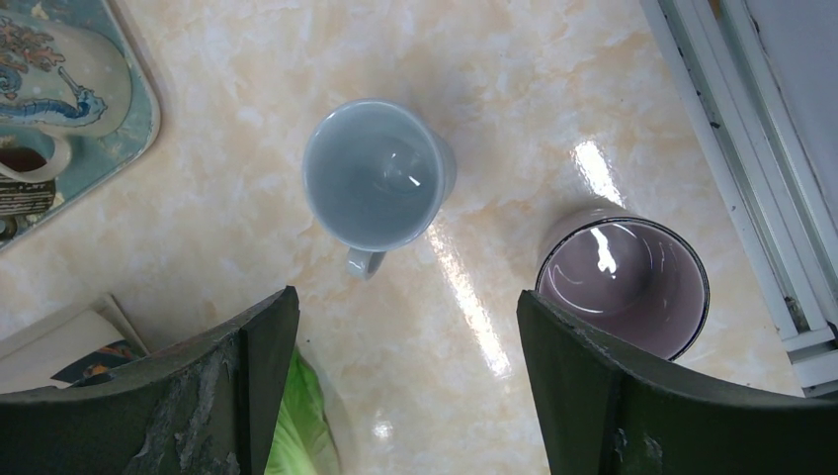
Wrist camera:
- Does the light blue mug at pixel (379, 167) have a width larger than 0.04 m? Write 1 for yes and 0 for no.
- 1
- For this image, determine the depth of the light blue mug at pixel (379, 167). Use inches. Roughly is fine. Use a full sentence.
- The camera is separated from the light blue mug at pixel (379, 167) by 12 in.
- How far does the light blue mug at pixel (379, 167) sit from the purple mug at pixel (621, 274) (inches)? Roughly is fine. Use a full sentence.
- Between the purple mug at pixel (621, 274) and the light blue mug at pixel (379, 167), the distance is 8 in.
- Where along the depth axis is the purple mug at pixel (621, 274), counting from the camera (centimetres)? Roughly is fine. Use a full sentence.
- The purple mug at pixel (621, 274) appears at a camera distance of 31 cm.
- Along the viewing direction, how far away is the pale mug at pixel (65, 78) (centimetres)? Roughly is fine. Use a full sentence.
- The pale mug at pixel (65, 78) has a depth from the camera of 32 cm.
